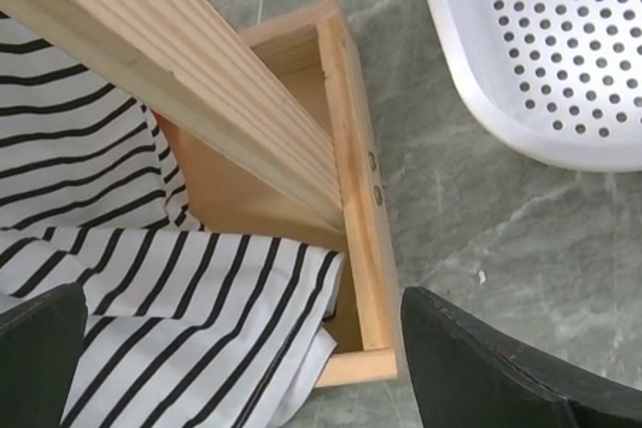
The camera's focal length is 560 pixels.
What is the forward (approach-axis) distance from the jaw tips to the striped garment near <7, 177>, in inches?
The striped garment near <7, 177>: 5.5 inches.
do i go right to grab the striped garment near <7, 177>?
Nope.
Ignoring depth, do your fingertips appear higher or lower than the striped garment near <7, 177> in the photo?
The fingertips are lower in the photo.
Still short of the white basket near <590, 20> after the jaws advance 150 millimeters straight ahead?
Yep.
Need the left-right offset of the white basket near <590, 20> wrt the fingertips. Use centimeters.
20.3 centimeters right or so.
